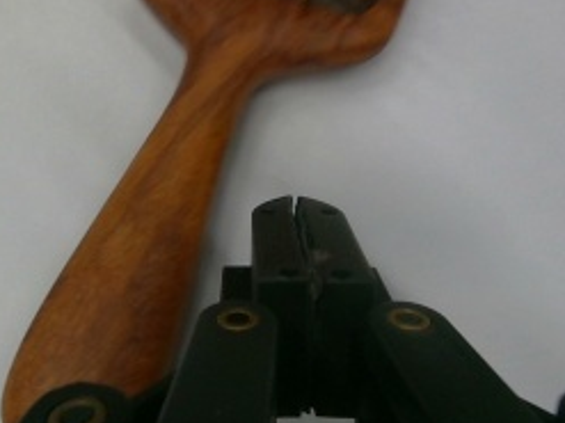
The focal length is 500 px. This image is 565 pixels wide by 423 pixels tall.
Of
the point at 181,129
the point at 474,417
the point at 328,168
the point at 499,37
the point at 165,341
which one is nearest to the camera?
the point at 474,417

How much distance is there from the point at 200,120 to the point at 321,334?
0.213 feet

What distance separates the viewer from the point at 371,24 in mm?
142

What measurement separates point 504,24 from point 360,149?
0.072 meters

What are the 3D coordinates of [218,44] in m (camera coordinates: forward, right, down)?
(0.130, -0.017, -0.044)

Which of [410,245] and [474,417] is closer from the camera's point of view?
[474,417]

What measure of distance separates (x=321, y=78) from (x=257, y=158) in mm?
34

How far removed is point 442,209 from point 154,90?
0.285ft

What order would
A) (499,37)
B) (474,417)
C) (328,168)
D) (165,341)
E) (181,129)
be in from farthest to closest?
(499,37), (328,168), (181,129), (165,341), (474,417)

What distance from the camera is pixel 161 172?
11.2 centimetres

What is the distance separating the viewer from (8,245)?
11.7cm

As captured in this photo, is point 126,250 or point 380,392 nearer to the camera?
point 380,392

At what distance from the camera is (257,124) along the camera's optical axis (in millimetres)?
141

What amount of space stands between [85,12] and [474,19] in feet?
0.406

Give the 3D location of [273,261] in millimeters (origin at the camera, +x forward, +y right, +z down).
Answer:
(81, -2, 8)

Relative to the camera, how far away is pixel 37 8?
143 mm

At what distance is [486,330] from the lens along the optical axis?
129mm

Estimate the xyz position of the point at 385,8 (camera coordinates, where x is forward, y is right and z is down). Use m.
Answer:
(0.143, 0.029, -0.058)

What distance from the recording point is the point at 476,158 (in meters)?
0.147

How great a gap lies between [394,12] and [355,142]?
0.038 m

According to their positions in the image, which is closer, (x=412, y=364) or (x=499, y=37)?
(x=412, y=364)

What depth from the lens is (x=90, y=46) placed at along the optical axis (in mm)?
141

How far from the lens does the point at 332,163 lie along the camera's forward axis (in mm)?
140
